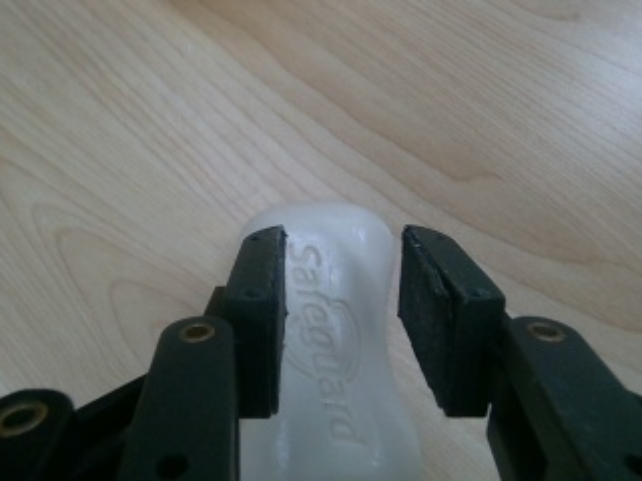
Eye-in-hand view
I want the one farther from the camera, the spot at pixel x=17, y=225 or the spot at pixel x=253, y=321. spot at pixel x=17, y=225
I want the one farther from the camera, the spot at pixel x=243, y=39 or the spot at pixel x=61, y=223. spot at pixel x=243, y=39
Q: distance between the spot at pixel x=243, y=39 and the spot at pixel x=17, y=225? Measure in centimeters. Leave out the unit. 11.9
